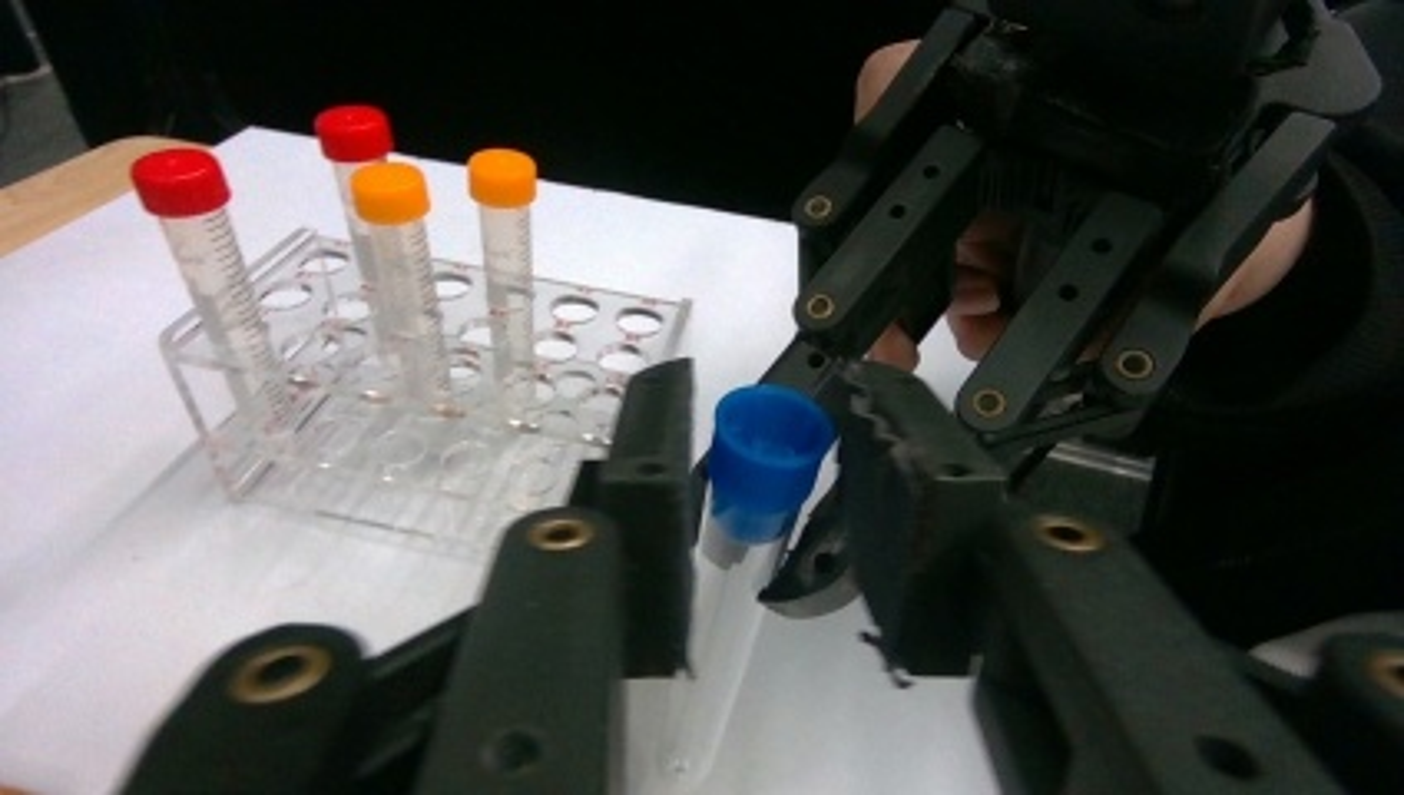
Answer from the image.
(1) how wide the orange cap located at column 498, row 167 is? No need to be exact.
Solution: 19 mm wide.
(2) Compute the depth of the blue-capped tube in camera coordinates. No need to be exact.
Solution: I'd estimate 102 mm.
